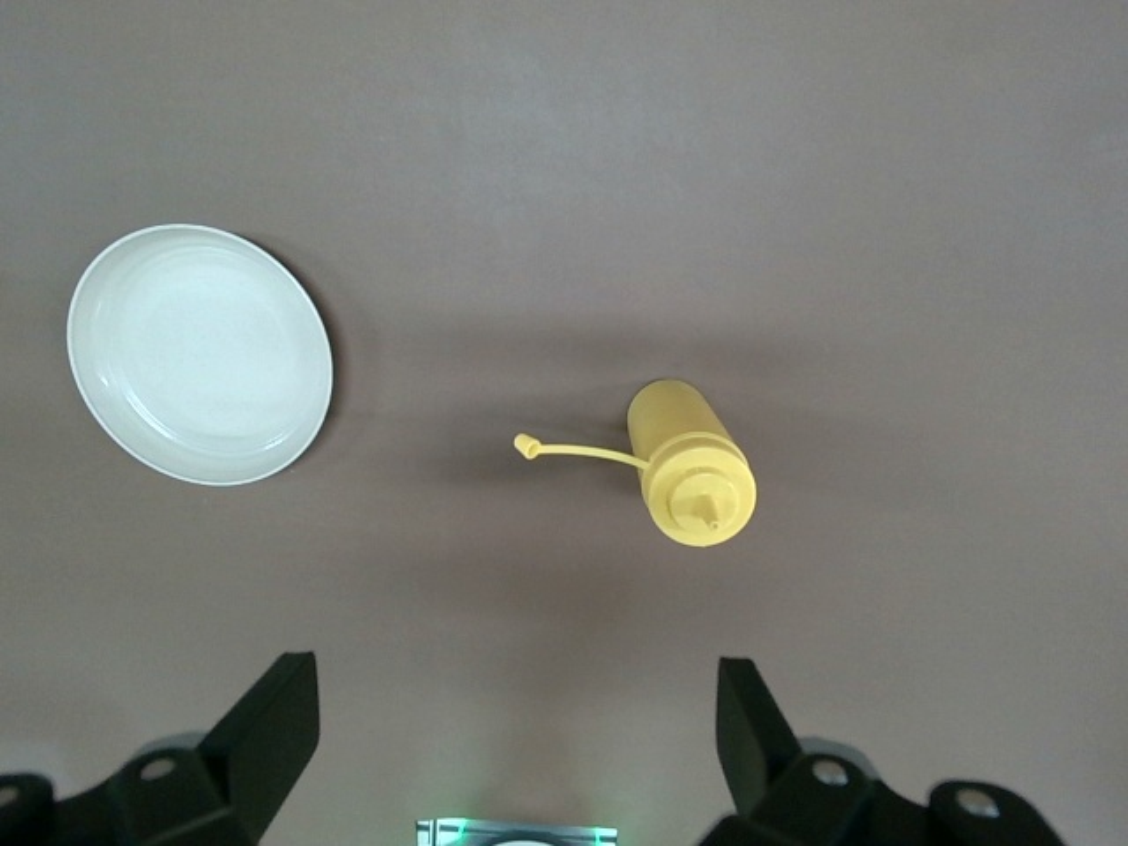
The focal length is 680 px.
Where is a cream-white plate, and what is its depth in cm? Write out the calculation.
Pixel: (198, 344)
Edge pixels: (101, 255), (299, 453)
Size in pixels = √((299 - 101)² + (453 - 255)²) = 280 px
Physical size ≈ 20.0 cm
Distance from the camera = focal length × physical size / size in pixels = 680 × 20.0 / 280 = 48.6 cm
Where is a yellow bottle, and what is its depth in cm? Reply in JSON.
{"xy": [695, 474], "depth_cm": 37.4}
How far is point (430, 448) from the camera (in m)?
0.55
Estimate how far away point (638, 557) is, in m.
0.58
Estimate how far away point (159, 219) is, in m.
0.50
